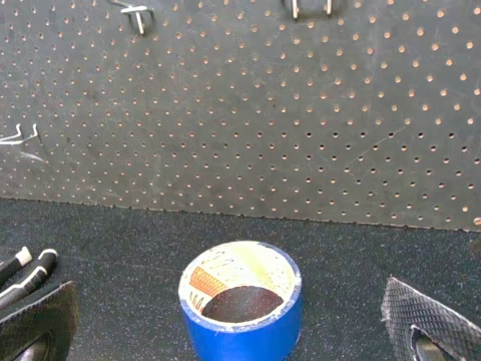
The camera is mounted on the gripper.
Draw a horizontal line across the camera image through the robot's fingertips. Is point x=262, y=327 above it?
no

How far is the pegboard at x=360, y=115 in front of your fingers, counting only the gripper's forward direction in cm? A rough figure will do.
25

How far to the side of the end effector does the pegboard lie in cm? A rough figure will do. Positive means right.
11

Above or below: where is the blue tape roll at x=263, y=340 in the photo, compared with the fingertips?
below

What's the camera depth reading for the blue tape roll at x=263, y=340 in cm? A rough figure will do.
22

